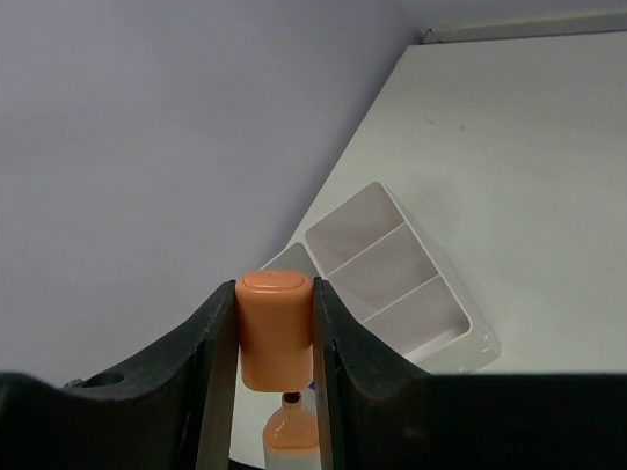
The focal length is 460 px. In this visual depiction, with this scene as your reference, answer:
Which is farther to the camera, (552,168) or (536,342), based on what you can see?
(552,168)

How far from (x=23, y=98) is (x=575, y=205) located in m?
0.57

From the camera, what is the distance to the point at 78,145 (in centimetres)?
51.3

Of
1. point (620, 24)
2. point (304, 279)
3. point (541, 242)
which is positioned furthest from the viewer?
point (620, 24)

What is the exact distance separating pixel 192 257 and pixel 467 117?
40.7cm

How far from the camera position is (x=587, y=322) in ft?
1.27

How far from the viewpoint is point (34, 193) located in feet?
1.64

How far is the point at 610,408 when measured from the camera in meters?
0.03

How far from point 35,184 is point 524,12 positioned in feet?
2.13

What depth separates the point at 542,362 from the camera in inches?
15.48

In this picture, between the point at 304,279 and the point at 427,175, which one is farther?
the point at 427,175

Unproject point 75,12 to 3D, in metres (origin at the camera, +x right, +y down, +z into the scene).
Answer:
(-0.257, -0.242, 0.479)

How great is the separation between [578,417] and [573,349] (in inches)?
16.10

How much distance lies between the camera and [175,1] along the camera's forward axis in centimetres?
53.7

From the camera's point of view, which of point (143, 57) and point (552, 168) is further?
point (143, 57)

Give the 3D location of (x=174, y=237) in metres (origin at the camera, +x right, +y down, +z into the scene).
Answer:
(-0.188, 0.004, 0.612)

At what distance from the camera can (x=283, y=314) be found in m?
0.14

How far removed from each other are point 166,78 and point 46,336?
35.0 centimetres

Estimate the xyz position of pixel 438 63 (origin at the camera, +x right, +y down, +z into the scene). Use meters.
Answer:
(0.180, -0.249, 0.666)

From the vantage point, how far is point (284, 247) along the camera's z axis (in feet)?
2.37

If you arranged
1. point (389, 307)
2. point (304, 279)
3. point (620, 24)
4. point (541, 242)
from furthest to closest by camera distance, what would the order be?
1. point (620, 24)
2. point (541, 242)
3. point (389, 307)
4. point (304, 279)

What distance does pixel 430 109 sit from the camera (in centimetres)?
63.0
